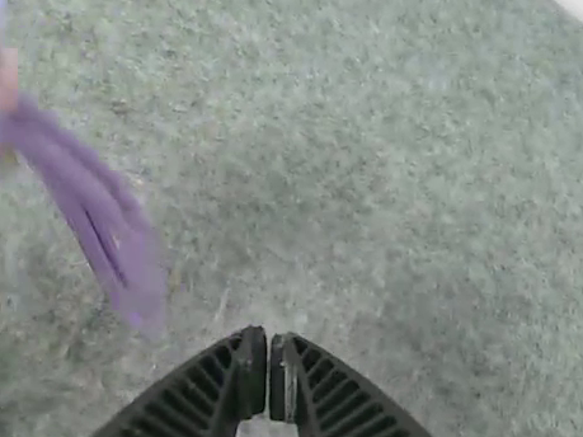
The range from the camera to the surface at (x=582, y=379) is 30.9 cm.
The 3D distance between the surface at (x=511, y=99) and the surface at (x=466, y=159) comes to 5.4 cm.
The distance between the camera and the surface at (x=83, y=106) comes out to 28.0 cm.
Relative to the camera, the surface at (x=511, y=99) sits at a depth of 34.9 cm.
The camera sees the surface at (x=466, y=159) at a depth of 32.9 cm.
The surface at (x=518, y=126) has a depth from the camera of 34.5 cm.
